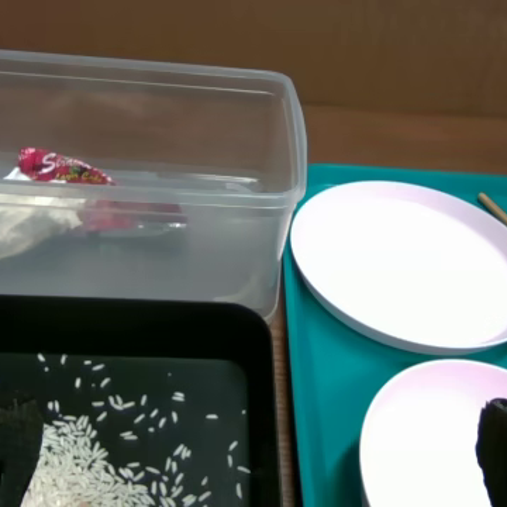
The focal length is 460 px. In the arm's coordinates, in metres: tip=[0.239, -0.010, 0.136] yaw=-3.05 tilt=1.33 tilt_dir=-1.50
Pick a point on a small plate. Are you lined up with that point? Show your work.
Small plate: at (421, 272)
Going straight down, the gripper lands: below the picture
Offset right in the picture ≈ 0.136 m
Offset up in the picture ≈ 0.208 m
Picture right, in the arm's axes = (cos(yaw), sin(yaw)) = (cos(-3.05), sin(-3.05)) = (-0.996, -0.091)
Picture up, in the arm's axes = (-sin(yaw), cos(yaw)) = (0.091, -0.996)
Move = offset right · picture right + offset up · picture up = 0.136 · (-0.996, -0.091) + 0.208 · (0.091, -0.996) = (-0.117, -0.220) m
New position = tip + move = (0.239, -0.010) + (-0.117, -0.220) = (0.122, -0.230) m
Length of the move = √((-0.117)² + (-0.220)²) = 0.249 m
Lined up (within 0.02 m)? 0.249 ≥ 0.02, so no
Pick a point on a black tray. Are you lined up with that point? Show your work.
Black tray: at (190, 347)
Going straight down, the gripper lands: below the picture
Offset right in the picture ≈ -0.029 m
Offset up in the picture ≈ 0.121 m
Picture right, in the arm's axes = (cos(yaw), sin(yaw)) = (cos(-3.05), sin(-3.05)) = (-0.996, -0.091)
Picture up, in the arm's axes = (-sin(yaw), cos(yaw)) = (0.091, -0.996)
Move = offset right · picture right + offset up · picture up = -0.029 · (-0.996, -0.091) + 0.121 · (0.091, -0.996) = (0.040, -0.118) m
New position = tip + move = (0.239, -0.010) + (0.040, -0.118) = (0.279, -0.128) m
Length of the move = √(0.040² + (-0.118)²) = 0.125 m
Lined up (within 0.02 m)? 0.125 ≥ 0.02, so no
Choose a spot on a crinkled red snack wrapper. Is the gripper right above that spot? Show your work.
Crinkled red snack wrapper: at (45, 166)
Going straight down, the gripper lands: below the picture
Offset right in the picture ≈ -0.150 m
Offset up in the picture ≈ 0.246 m
Picture right, in the arm's axes = (cos(yaw), sin(yaw)) = (cos(-3.05), sin(-3.05)) = (-0.996, -0.091)
Picture up, in the arm's axes = (-sin(yaw), cos(yaw)) = (0.091, -0.996)
Move = offset right · picture right + offset up · picture up = -0.150 · (-0.996, -0.091) + 0.246 · (0.091, -0.996) = (0.172, -0.231) m
New position = tip + move = (0.239, -0.010) + (0.172, -0.231) = (0.411, -0.241) m
Length of the move = √(0.172² + (-0.231)²) = 0.288 m
Lined up (within 0.02 m)? 0.288 ≥ 0.02, so no
